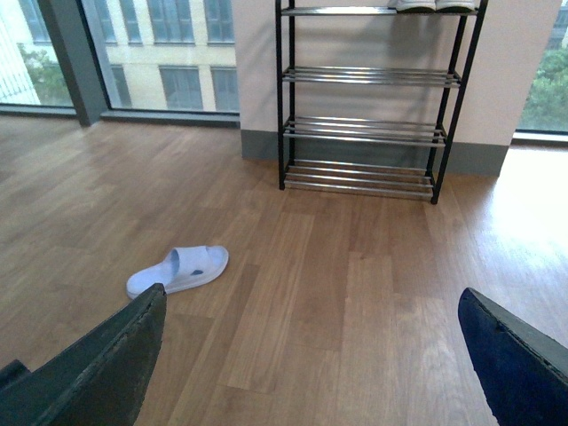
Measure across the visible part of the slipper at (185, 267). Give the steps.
Actual size ≈ 24.1 cm
Edge pixels: (127, 282), (228, 256)
Size in the image = √((228 - 127)² + (282 - 256)²) = 104 px
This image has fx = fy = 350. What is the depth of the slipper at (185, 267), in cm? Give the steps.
Depth = focal length · actual size / size in the image = 350 · 24.1 / 104 = 81.1 cm
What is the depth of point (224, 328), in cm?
71.8
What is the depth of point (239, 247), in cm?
93.7
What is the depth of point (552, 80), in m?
1.396
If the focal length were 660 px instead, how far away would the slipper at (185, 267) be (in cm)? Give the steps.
Depth = focal length · actual size / size in the image = 660 · 24.1 / 104 = 152.9 cm
